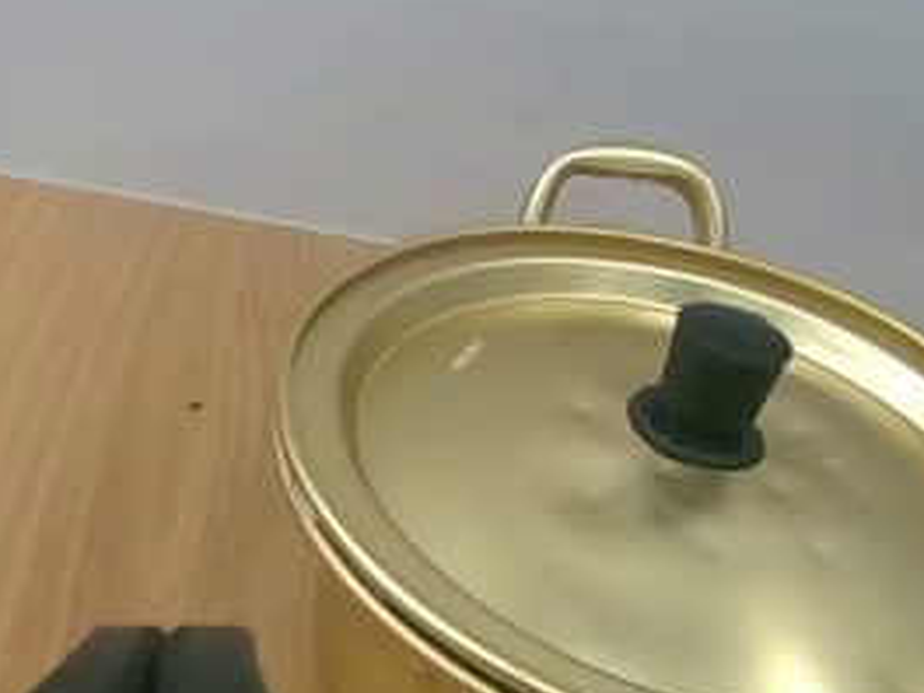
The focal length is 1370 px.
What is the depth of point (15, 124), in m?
0.47
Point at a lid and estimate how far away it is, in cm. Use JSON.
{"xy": [799, 530], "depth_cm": 25.1}
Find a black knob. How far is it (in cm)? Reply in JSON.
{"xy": [729, 355], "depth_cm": 25.6}
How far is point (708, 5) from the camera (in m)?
0.43
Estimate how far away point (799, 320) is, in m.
0.33
